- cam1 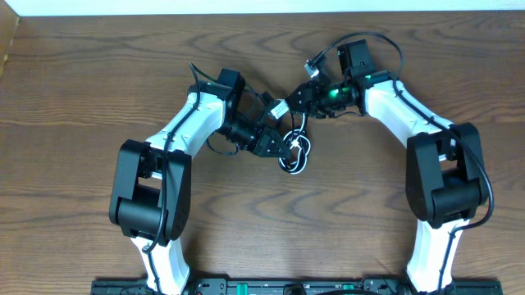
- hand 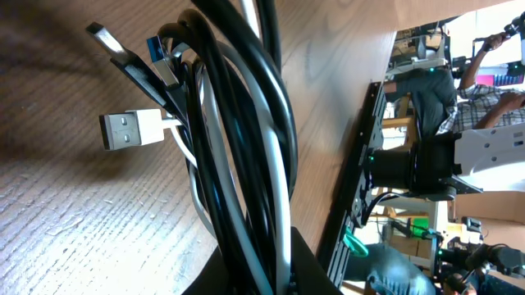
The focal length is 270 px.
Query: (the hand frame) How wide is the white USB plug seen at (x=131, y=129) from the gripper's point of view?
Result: 1.7 cm
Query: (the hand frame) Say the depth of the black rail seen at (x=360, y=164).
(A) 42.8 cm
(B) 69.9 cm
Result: (A) 42.8 cm
